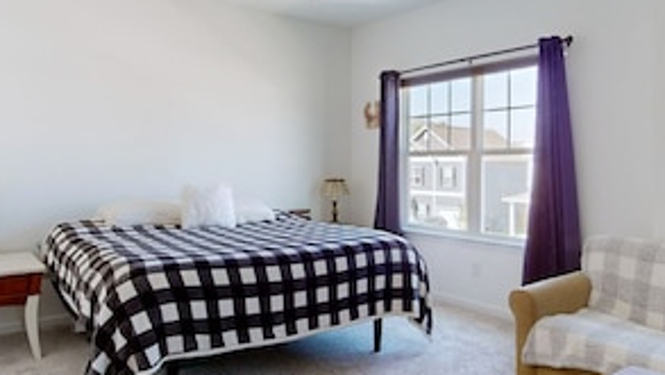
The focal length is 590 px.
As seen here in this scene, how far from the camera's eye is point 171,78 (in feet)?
16.4

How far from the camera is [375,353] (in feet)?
12.3

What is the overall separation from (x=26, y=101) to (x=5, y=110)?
149 millimetres

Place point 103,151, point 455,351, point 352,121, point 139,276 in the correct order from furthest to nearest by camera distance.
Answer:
point 352,121 → point 103,151 → point 455,351 → point 139,276

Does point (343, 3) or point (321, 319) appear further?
point (343, 3)

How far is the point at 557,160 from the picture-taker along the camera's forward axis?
4.08 m

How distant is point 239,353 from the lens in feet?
12.5

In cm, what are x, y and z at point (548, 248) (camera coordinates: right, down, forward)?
(151, 42, 412)

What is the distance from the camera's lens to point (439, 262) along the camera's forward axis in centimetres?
519

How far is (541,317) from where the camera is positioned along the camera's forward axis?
2998 millimetres

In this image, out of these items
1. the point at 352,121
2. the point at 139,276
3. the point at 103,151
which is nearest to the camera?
the point at 139,276

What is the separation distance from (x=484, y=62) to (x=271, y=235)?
7.20 ft

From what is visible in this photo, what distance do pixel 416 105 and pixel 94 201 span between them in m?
2.88

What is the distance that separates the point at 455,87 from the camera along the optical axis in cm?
509

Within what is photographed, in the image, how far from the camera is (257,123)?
5499 millimetres

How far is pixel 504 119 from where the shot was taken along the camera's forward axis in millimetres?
4675

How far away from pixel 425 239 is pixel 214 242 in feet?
7.57

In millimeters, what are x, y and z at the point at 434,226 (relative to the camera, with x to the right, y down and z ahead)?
(926, 338, 5314)

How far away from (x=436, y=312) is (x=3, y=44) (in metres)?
3.81

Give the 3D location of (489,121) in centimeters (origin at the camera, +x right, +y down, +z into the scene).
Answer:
(129, -54, 480)

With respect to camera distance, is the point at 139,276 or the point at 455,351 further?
the point at 455,351

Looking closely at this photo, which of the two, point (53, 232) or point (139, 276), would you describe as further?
point (53, 232)

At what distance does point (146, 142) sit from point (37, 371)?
1.99 metres
